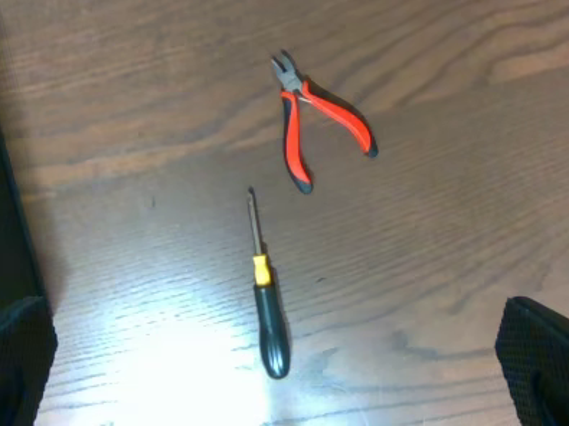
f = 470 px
The sideways direction that takes the gripper toward the red pliers located at x=297, y=85 is right.
In this shot, the vertical image direction of the red pliers located at x=297, y=85 with respect to the screwdriver located at x=274, y=334 is up.
